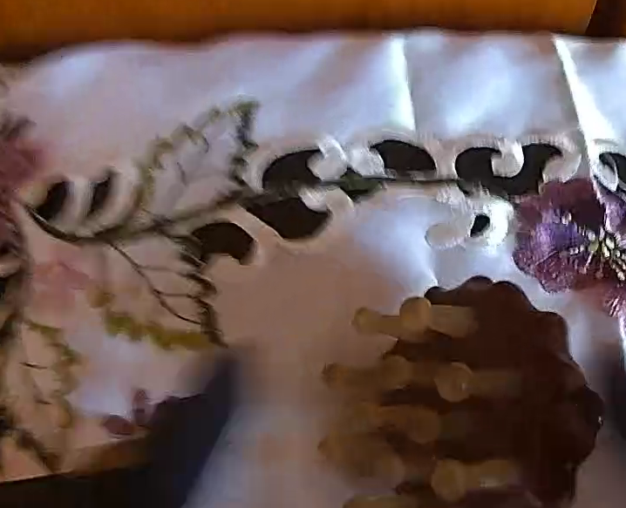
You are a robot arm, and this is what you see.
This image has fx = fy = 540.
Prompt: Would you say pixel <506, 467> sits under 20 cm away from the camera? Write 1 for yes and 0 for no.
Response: 1

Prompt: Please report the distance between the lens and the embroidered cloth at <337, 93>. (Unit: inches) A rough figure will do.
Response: 8 in

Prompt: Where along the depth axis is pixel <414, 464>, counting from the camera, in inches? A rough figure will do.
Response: 4 in

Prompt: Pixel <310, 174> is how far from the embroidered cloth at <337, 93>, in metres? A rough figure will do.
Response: 0.04 m

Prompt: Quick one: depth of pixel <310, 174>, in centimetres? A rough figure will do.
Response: 18 cm

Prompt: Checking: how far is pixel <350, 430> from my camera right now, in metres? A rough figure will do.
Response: 0.14 m

